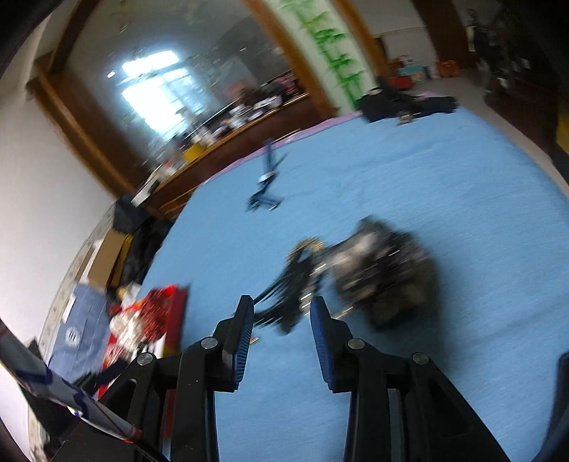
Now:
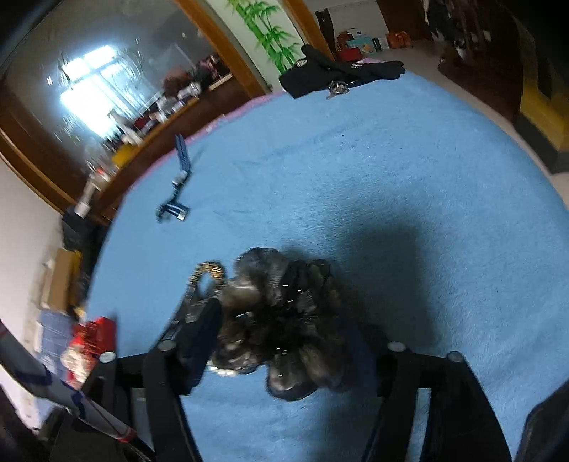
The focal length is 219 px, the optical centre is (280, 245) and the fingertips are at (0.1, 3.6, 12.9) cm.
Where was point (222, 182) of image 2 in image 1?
[312, 182]
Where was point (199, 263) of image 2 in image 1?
[297, 241]
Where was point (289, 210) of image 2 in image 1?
[377, 206]
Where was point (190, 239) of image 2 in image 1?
[284, 224]
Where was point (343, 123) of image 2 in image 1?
[412, 146]
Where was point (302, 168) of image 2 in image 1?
[384, 178]
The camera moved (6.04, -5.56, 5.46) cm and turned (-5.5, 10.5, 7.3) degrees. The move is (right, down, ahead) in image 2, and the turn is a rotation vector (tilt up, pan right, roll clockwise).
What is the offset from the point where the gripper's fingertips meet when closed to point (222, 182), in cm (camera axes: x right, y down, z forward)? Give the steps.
In image 1: (312, 182)
Lens distortion: too large to triangulate
Depth by eye: about 32.2 cm
Right of the camera: about -9.1 cm
Down from the camera: about -9.8 cm
Offset = (right, down, depth) - fingertips = (-9.1, -9.8, 32.2) - (0.1, 3.6, 12.9) = (-9.2, -13.4, 19.3) cm
Between the fingers? no
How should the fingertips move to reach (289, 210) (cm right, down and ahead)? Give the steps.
In image 1: (377, 206)
Lens distortion: too large to triangulate
Depth by eye: about 22.6 cm
Right of the camera = (x - centre x) * depth / focal length = (289 - 280) * 22.6 / 219 = 0.9 cm
Down from the camera = (y - centre y) * depth / focal length = (210 - 245) * 22.6 / 219 = -3.6 cm
Offset = (right, down, depth) - fingertips = (0.9, -3.6, 22.6) - (0.1, 3.6, 12.9) = (0.8, -7.2, 9.7) cm
Between the fingers? no
